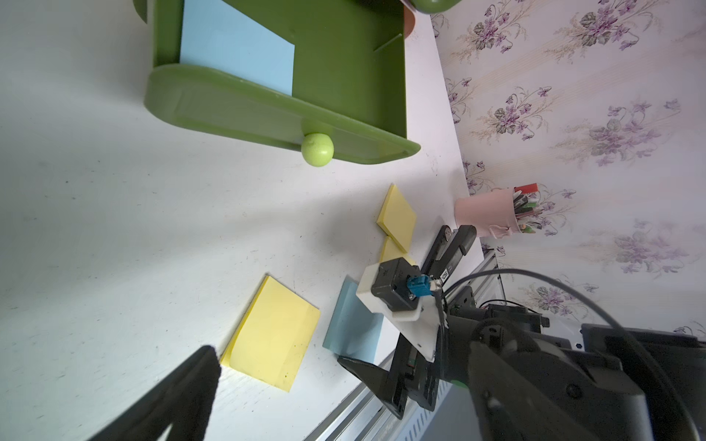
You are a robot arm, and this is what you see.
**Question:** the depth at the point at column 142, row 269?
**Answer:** 18.2 cm

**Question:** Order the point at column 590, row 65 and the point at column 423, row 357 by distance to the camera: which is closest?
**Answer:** the point at column 423, row 357

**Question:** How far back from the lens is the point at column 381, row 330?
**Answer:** 34.8 cm

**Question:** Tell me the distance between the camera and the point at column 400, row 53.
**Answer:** 24.1 cm

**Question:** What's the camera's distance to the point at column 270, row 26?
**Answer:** 18.7 cm

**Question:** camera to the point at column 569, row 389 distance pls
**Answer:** 15.9 cm

